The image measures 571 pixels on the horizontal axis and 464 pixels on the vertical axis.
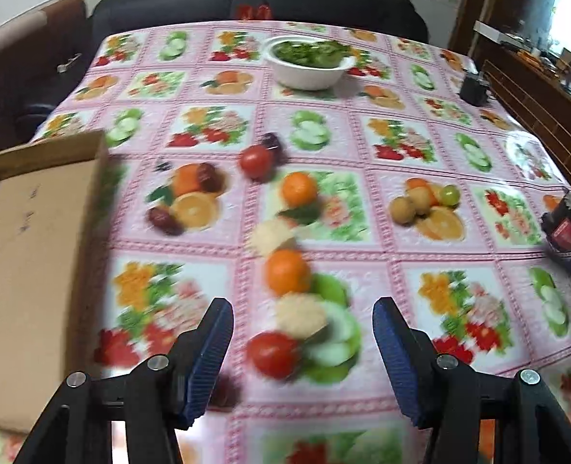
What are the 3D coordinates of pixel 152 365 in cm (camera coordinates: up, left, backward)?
(-3.8, 3.9, -7.4)

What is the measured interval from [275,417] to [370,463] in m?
0.07

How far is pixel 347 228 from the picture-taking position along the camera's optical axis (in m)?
0.26

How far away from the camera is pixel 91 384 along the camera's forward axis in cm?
6.5

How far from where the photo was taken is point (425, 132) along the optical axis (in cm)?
37.4

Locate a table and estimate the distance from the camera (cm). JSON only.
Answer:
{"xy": [414, 248], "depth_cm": 25.1}

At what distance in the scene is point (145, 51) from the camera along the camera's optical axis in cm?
44.4

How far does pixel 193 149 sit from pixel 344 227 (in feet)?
0.61

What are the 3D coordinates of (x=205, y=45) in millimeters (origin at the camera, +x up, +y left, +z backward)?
(343, 153, -460)

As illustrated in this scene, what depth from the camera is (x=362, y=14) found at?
1186 mm

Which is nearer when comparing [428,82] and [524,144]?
[524,144]

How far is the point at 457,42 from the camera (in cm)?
122.5

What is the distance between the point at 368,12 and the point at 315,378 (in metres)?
1.63

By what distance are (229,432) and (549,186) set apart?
52.6 centimetres

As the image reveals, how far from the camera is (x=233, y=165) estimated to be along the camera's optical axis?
302 mm

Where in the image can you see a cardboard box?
(17, 267)

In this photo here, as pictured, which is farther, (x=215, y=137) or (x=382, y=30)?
(x=382, y=30)

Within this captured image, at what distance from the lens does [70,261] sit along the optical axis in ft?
0.68

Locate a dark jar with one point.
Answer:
[569,224]

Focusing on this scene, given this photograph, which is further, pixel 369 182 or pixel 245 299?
pixel 369 182
